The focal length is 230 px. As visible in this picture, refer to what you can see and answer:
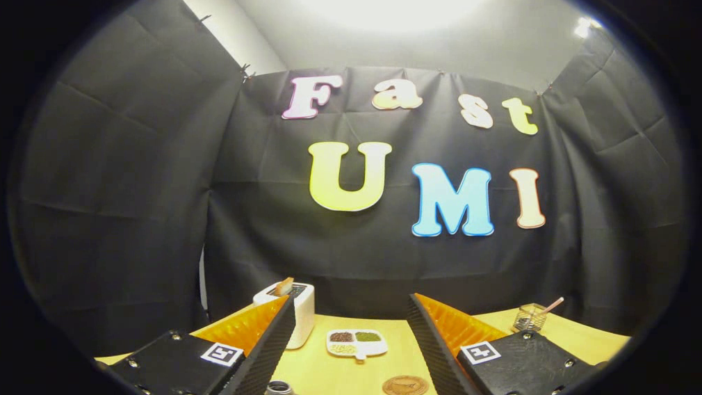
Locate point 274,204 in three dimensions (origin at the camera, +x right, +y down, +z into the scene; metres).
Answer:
(-0.288, 0.026, 0.828)

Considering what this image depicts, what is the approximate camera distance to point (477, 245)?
2.429 feet

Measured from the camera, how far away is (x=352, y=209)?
2.637ft

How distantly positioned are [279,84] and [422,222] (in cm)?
104.0

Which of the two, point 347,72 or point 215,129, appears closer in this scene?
point 215,129

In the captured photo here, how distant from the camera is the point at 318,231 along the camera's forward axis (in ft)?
2.595

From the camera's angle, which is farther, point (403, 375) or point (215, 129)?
point (215, 129)

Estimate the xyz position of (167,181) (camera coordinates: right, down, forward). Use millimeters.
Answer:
(-683, -79, 647)

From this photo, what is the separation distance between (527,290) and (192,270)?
4.630 ft

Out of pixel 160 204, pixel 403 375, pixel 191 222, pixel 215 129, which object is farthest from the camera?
pixel 215 129

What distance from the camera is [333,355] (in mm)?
428

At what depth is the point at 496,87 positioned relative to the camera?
964 millimetres

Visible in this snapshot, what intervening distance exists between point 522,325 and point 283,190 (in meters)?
0.995

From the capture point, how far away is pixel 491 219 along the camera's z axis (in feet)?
2.507

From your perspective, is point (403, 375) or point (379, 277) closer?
point (403, 375)

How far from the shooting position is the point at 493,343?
0.062m

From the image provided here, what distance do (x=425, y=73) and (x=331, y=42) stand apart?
1.487 meters

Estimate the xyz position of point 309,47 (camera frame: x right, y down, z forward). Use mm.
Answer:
(-448, -1870, 1922)

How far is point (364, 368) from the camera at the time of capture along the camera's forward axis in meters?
0.369

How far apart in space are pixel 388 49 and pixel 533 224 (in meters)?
2.170

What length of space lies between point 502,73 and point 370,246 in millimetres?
2408

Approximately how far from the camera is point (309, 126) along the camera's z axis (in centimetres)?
92.7

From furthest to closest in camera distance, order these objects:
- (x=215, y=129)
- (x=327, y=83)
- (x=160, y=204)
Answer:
(x=327, y=83) > (x=215, y=129) > (x=160, y=204)
